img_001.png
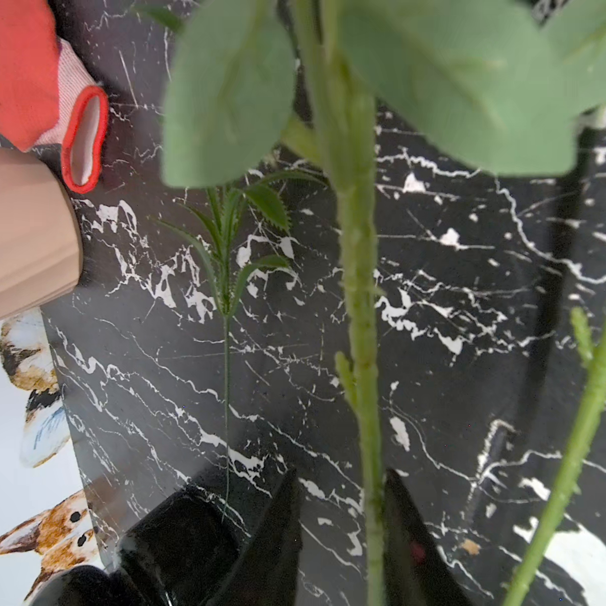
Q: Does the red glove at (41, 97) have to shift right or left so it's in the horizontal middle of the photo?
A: Right.
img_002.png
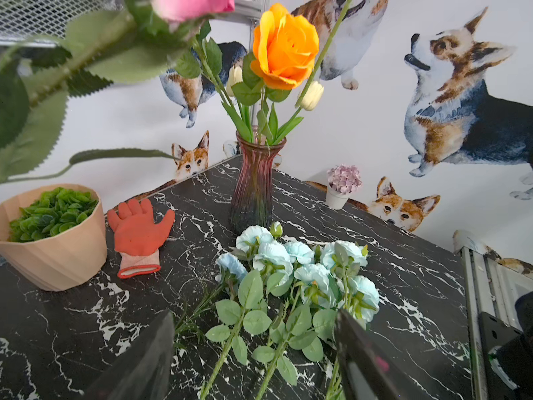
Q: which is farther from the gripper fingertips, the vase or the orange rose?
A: The vase.
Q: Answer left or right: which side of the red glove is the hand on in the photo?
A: Right.
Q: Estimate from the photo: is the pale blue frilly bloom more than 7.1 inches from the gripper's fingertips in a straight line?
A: Yep.
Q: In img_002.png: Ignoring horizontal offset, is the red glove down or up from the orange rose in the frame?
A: Down.
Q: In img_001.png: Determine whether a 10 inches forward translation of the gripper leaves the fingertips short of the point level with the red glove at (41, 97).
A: Nope.
